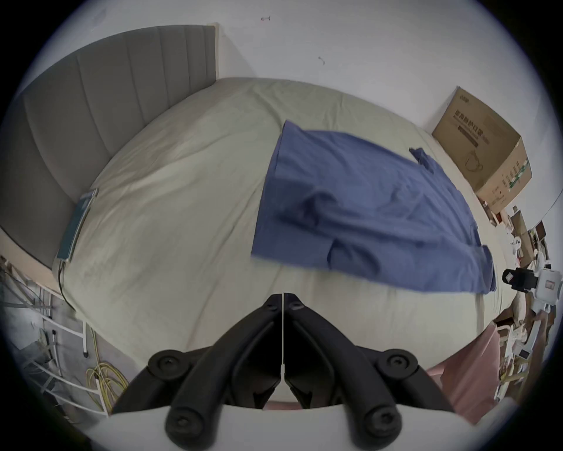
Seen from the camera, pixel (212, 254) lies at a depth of 18.0cm.
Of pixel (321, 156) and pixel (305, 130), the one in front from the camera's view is pixel (321, 156).
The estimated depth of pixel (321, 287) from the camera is 17.7cm.
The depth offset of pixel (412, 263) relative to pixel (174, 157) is -6.2cm.
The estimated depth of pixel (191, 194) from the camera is 22.0cm.
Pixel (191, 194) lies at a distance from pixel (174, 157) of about 11.9cm.
